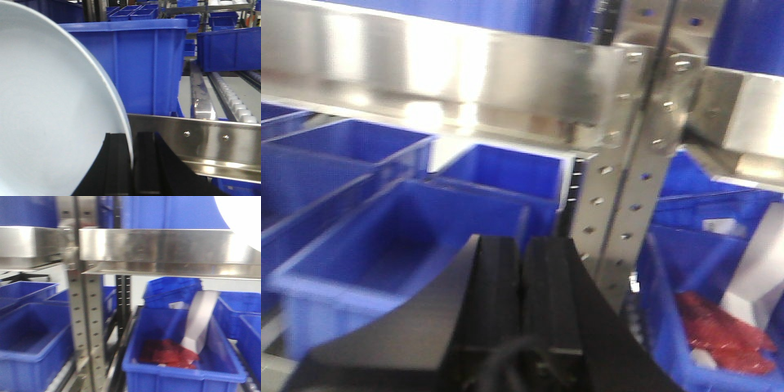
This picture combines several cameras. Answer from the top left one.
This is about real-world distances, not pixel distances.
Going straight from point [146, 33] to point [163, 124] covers 14.4cm.
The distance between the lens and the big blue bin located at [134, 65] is 31.1cm.
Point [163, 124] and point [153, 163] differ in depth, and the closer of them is point [153, 163].
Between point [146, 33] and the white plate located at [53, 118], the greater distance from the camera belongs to point [146, 33].
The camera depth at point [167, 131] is 32.7cm.
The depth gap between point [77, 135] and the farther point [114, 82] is 19.3cm.
